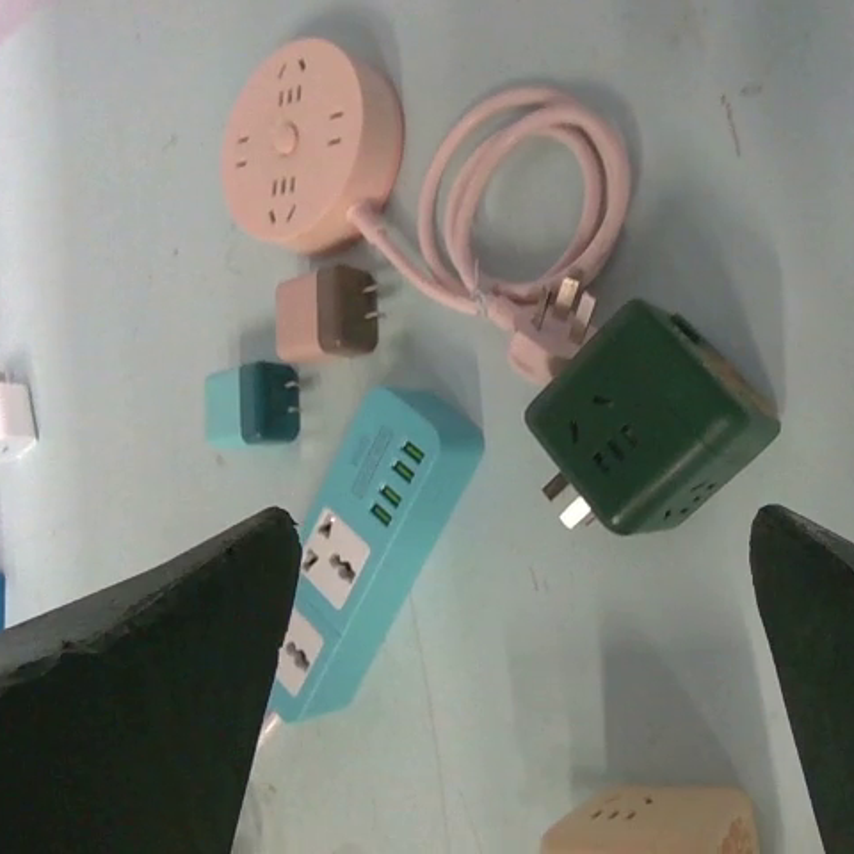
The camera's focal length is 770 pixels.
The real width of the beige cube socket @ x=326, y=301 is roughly five centimetres.
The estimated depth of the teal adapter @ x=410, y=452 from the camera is thirty-two centimetres.
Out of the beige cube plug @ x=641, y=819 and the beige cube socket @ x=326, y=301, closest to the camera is the beige cube plug.
